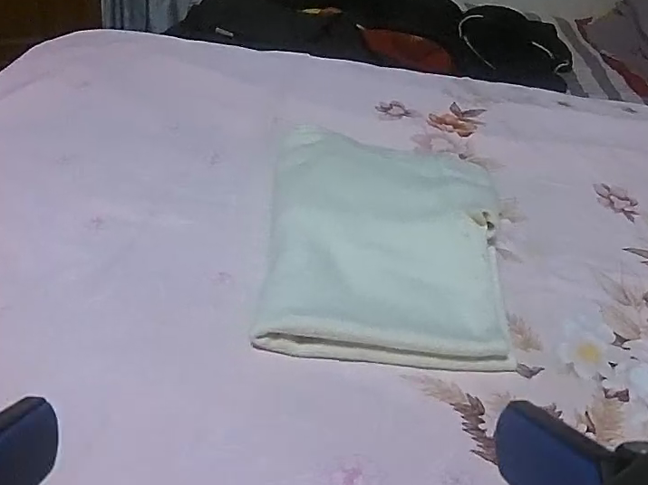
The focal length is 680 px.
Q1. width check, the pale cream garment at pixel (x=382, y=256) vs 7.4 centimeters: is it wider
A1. Yes

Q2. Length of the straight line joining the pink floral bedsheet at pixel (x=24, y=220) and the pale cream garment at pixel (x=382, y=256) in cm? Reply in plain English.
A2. Straight-line distance, the pink floral bedsheet at pixel (x=24, y=220) to the pale cream garment at pixel (x=382, y=256): 30.0 centimeters.

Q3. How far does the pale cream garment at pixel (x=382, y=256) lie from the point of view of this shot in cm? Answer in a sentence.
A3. The pale cream garment at pixel (x=382, y=256) sits 49.3 centimeters from the camera.

